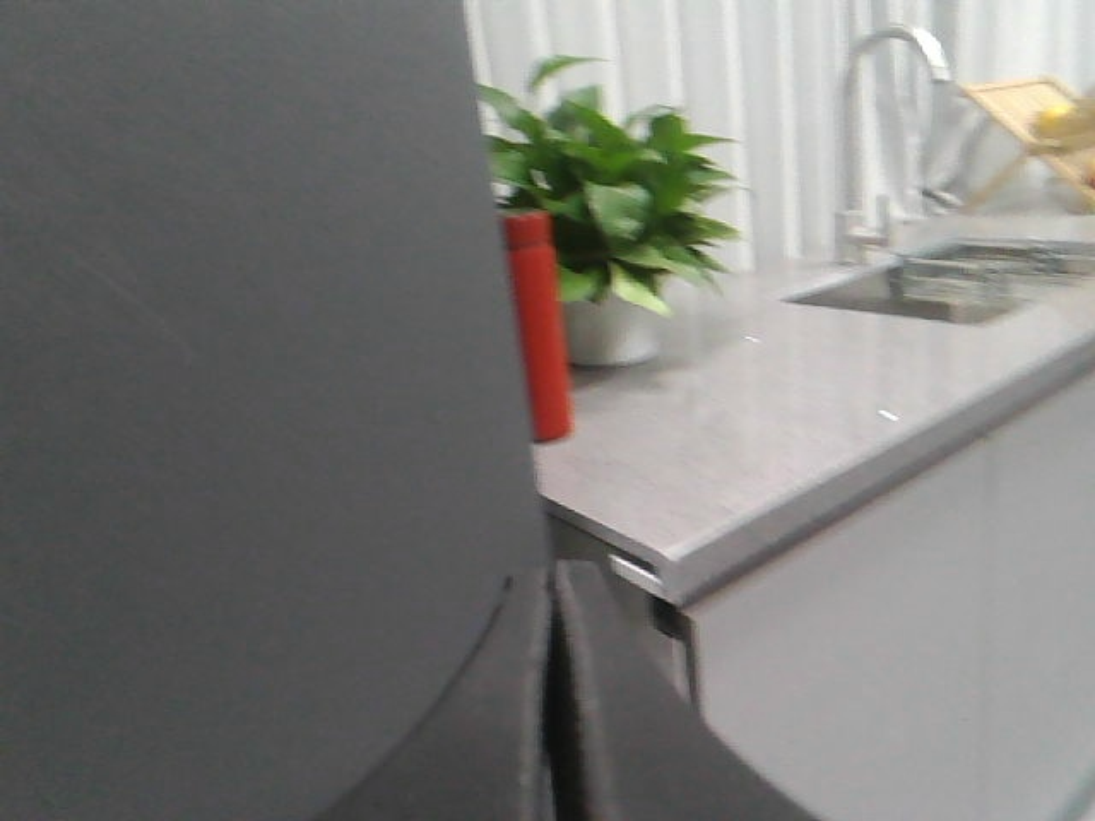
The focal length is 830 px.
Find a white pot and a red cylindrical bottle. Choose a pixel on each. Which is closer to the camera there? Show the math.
White pot: at (611, 334), depth ≈ 109.3 cm
Red cylindrical bottle: at (539, 327), depth ≈ 83.5 cm
Compare the depths: 83.5 < 109.3
Answer: red cylindrical bottle
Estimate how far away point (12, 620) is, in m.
0.37
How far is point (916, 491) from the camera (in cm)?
84.7
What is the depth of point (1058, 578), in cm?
111.9
